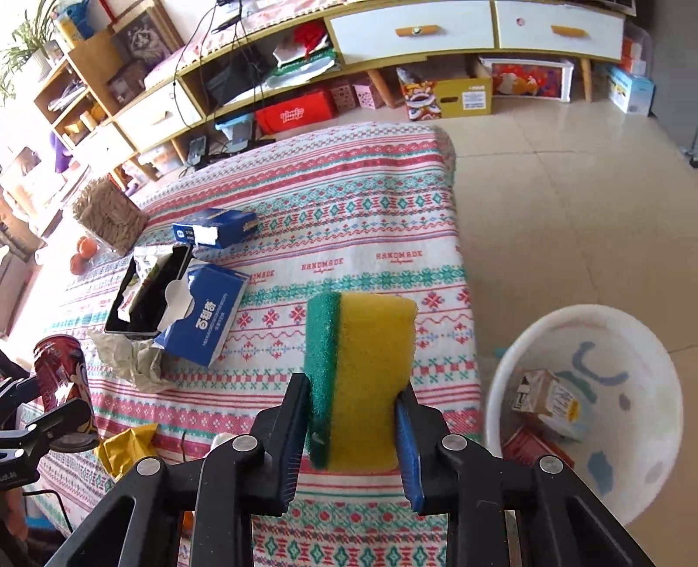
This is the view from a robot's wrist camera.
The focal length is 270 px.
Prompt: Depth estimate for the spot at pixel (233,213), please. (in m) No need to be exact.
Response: 0.32 m.

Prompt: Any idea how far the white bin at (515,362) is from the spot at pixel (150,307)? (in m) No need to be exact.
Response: 0.35 m.

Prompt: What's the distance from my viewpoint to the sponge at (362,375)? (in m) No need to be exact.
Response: 0.09 m.

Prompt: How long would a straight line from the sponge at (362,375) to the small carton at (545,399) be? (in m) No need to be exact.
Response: 0.26 m.

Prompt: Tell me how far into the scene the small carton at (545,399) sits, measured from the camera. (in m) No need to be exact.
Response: 0.25 m.

